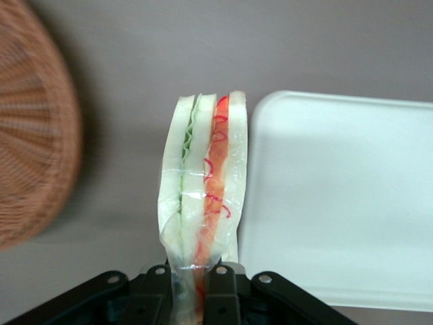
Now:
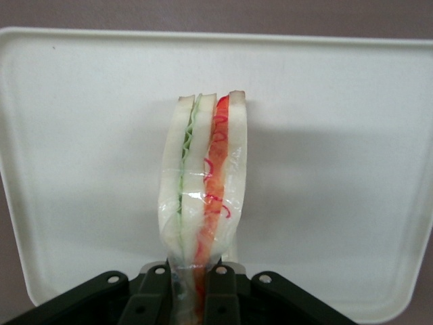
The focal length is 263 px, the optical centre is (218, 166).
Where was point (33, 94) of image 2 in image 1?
[280, 134]
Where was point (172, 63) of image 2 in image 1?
[385, 119]
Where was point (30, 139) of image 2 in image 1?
[267, 165]
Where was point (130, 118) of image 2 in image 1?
[345, 154]
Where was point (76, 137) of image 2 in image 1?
[301, 165]
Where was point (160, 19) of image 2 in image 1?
[384, 88]
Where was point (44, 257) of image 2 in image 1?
[249, 253]
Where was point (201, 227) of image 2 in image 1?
moved
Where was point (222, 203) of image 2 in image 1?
moved
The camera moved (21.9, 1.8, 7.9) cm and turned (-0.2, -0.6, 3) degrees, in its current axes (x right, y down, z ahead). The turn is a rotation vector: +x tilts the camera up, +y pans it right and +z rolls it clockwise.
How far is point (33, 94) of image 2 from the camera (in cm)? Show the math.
Same point in image 1: (280, 134)
Lens distortion: small
Corrected for the turn = (280, 134) rotated by (0.2, 0.6, -3) degrees = (281, 130)
Parallax in x = 281 − 33 = 248 px
Pixels from centre = 281 − 218 = 63 px
Depth = (focal length × move right − pixels from centre × move ahead) ÷ parallax = (263 × 21.9 − 63 × 7.9) ÷ 248 = (5759.7 − 497.7) ÷ 248 = 5262 ÷ 248 = 21.2 cm
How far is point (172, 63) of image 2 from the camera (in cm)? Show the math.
Same point in image 1: (385, 119)
Lens distortion: small
Corrected for the turn = (385, 119) rotated by (0.2, 0.6, -3) degrees = (386, 109)
Parallax in x = 386 − 172 = 214 px
Pixels from centre = 386 − 218 = 168 px
Depth = (focal length × move right − pixels from centre × move ahead) ÷ parallax = (263 × 21.9 − 168 × 7.9) ÷ 214 = (5759.7 − 1327.2) ÷ 214 = 4432.5 ÷ 214 = 20.7 cm
